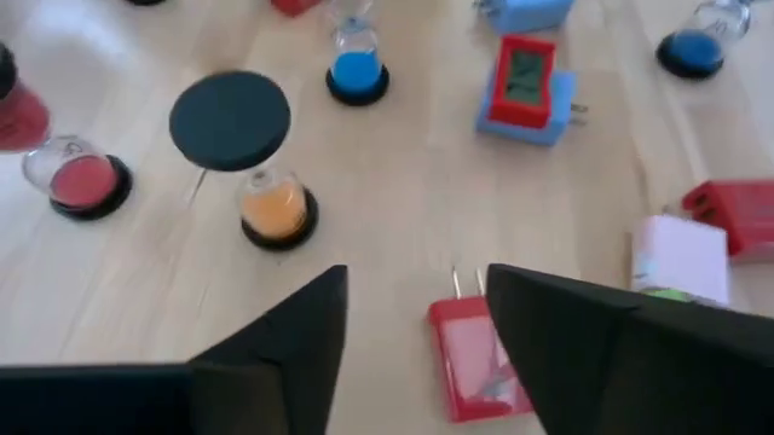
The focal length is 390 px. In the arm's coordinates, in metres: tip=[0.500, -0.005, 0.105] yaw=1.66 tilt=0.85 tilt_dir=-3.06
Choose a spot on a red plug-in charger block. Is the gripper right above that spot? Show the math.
Red plug-in charger block: at (729, 204)
Where the gripper would land: (403, 351)
Gap right in the picture ≈ 0.184 m
Gap up in the picture ≈ 0.074 m
Picture right, in the arm's axes = (cos(yaw), sin(yaw)) = (cos(1.66), sin(1.66)) = (-0.089, 0.996)
Picture up, in the arm's axes = (-sin(yaw), cos(yaw)) = (-0.996, -0.089)
Move = gap right × picture right + gap up × picture up = 0.184 × (-0.089, 0.996) + 0.074 × (-0.996, -0.089) = (-0.090, 0.177) m
Goal = tip + move = (0.500, -0.005) + (-0.090, 0.177) = (0.410, 0.172) m
Length of the move = √((-0.090)² + 0.177²) = 0.199 m
Lined up (within 0.02 m)? 0.199 ≥ 0.02, so no
